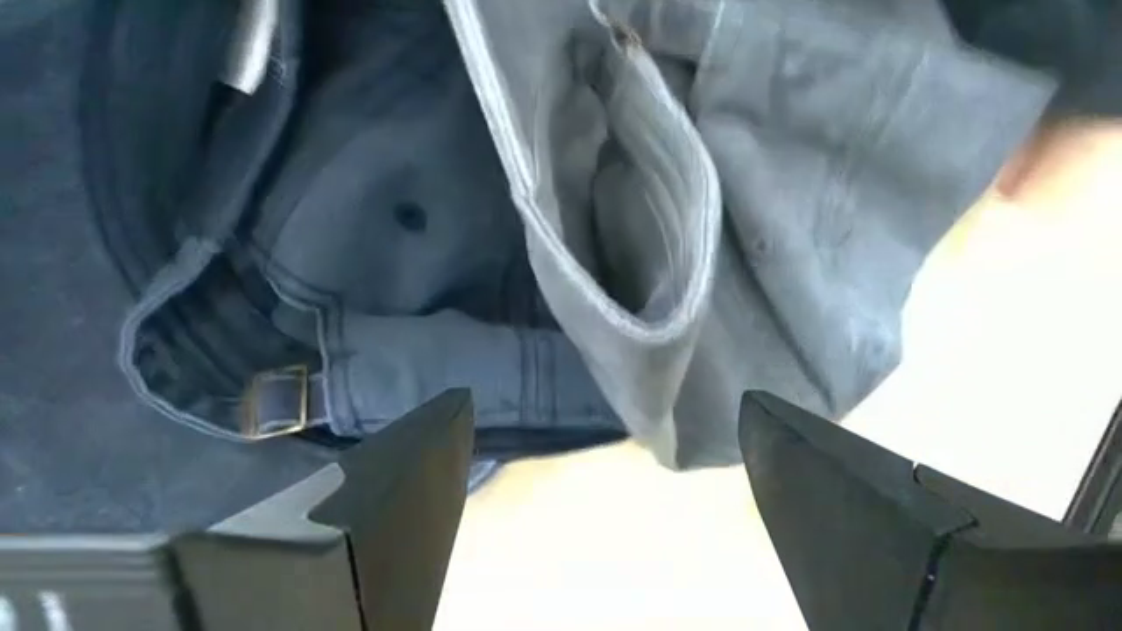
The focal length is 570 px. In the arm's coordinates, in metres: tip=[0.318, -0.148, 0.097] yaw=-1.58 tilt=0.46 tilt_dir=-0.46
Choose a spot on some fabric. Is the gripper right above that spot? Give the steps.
Fabric: at (754, 142)
Where the gripper would land: (557, 396)
Gap right in the image ≈ 0.072 m
Gap up in the image ≈ 0.085 m
Image right, in the arm's axes = (cos(yaw), sin(yaw)) = (cos(-1.58), sin(-1.58)) = (-0.009, -1.000)
Image up, in the arm's axes = (-sin(yaw), cos(yaw)) = (1.000, -0.009)
Move = gap right * image right + gap up * image up = 0.072 * (-0.009, -1.000) + 0.085 * (1.000, -0.009) = (0.084, -0.073) m
Target = tip + move = (0.318, -0.148) + (0.084, -0.073) = (0.402, -0.221) m
Length of the move = sqrt(0.084^2 + (-0.073)^2) = 0.111 m
Lined up (within 0.02 m)? 0.111 >= 0.02, so no
